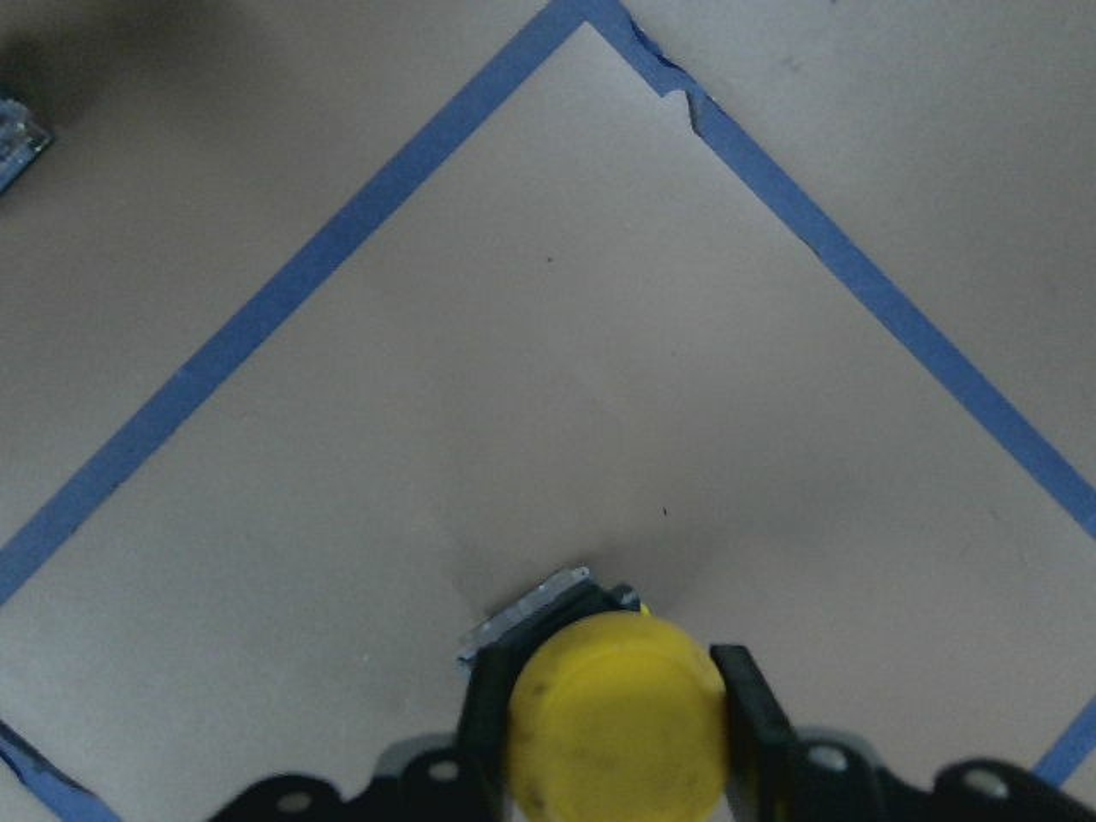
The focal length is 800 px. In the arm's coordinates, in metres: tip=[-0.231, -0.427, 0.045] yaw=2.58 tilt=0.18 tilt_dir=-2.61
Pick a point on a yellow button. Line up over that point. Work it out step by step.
Yellow button: at (619, 702)
Spot straight below the gripper: (610, 697)
Offset right in the image ~ -0.003 m
Offset up in the image ~ 0.008 m
Image right, in the arm's axes = (cos(yaw), sin(yaw)) = (cos(2.58), sin(2.58)) = (-0.846, 0.533)
Image up, in the arm's axes = (-sin(yaw), cos(yaw)) = (-0.533, -0.846)
Move = offset right * image right + offset up * image up = -0.003 * (-0.846, 0.533) + 0.008 * (-0.533, -0.846) = (-0.002, -0.008) m
New position = tip + move = (-0.231, -0.427) + (-0.002, -0.008) = (-0.233, -0.435) m
Distance to move = sqrt((-0.002)**2 + (-0.008)**2) = 0.008 m
Lined up already (within 0.02 m)? 0.008 < 0.02, so yes
